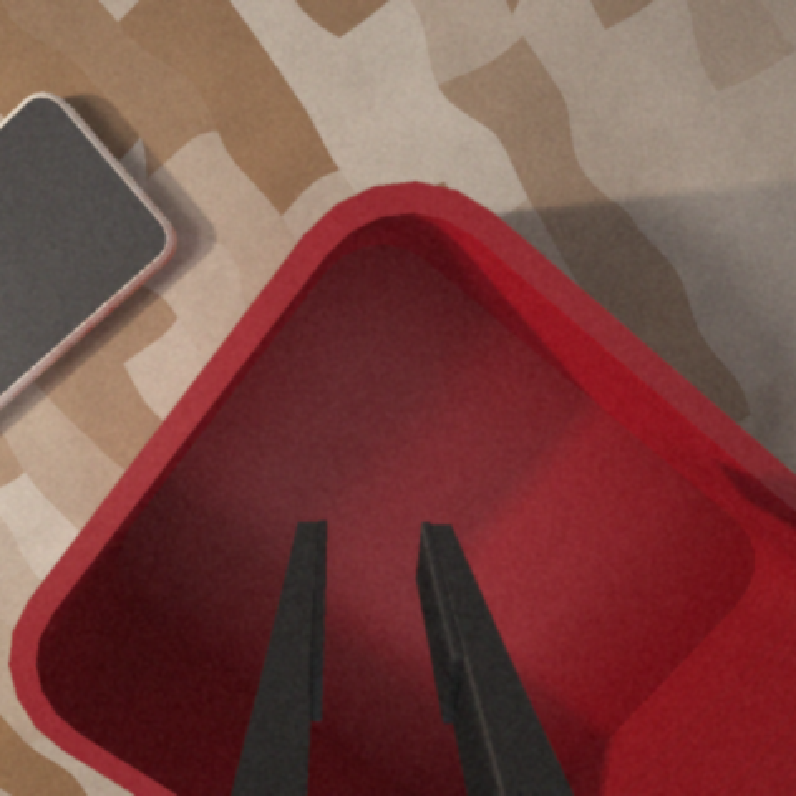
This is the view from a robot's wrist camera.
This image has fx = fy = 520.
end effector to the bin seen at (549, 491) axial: 8.6 centimeters
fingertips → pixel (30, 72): 20.2 centimeters
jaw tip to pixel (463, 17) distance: 18.8 centimeters
